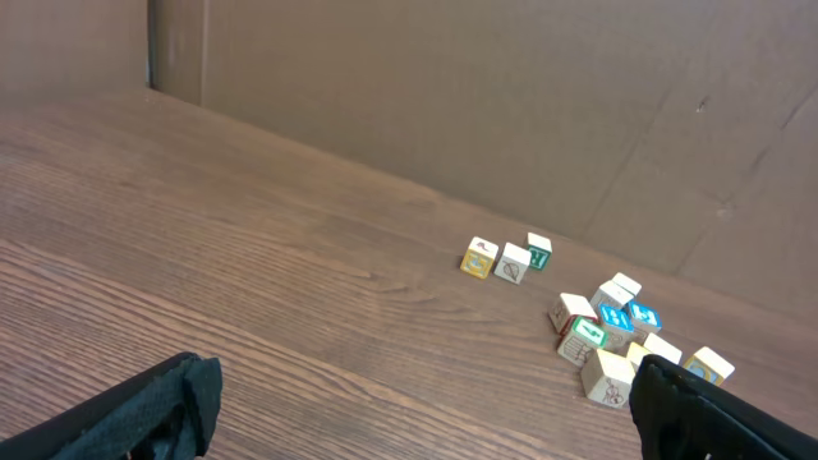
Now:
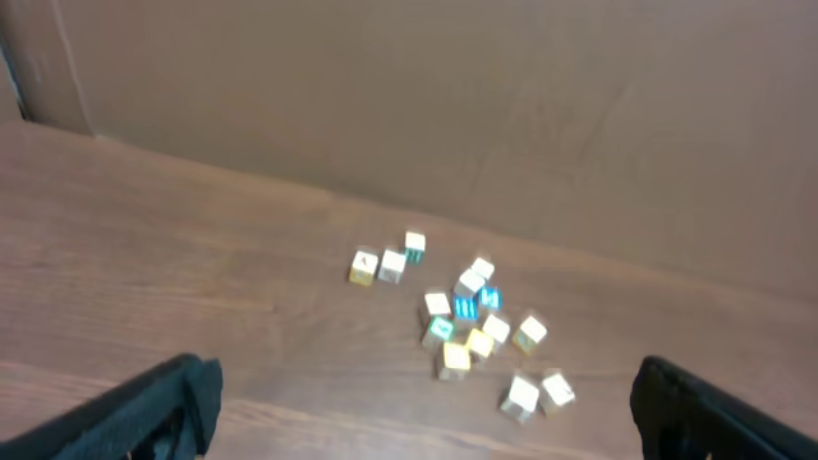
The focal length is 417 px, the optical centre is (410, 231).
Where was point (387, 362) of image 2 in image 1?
[515, 363]
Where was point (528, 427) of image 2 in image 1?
out of view
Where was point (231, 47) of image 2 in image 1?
[363, 21]
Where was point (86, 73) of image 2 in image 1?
[216, 48]
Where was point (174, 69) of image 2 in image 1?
[300, 44]
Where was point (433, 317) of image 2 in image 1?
[576, 318]
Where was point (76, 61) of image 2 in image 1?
[210, 36]
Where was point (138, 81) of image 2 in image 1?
[262, 56]
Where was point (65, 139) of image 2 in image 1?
[180, 105]
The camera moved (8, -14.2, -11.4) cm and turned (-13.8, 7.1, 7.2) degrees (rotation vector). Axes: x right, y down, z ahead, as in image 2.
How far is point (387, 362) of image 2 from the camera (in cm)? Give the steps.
Match in image 1: (515, 363)
Lens distortion: small
Without the rotation = (515, 363) rotated by (13.8, -7.1, -7.2) degrees = (467, 247)
Shift in y = 247 - 362 = -115 px
Pixels from centre = 247 - 231 = 16 px
Depth = (focal length * move down - pixels from centre * move ahead) / shift = (417 * (-14.2) - 16 * (-11.4)) / (-115) = (-5921.4 - (-182.4)) / (-115) = -5739 / (-115) = 49.9 cm
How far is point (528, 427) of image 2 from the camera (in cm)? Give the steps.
Match in image 1: out of view, so can't triangulate
Depth by eye ≈ 47.8 cm
